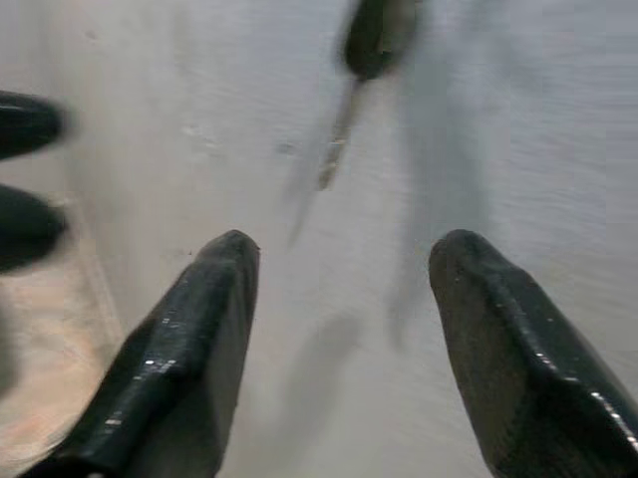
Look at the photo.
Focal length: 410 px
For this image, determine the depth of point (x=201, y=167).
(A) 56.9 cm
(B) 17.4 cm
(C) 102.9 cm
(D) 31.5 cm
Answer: (D)
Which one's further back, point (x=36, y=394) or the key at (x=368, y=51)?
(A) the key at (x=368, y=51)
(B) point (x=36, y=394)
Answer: (B)
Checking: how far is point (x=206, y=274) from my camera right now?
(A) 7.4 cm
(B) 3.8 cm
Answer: (A)
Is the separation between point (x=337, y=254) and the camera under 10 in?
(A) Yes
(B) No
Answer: (A)
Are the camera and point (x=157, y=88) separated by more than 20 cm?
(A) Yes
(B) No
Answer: (A)
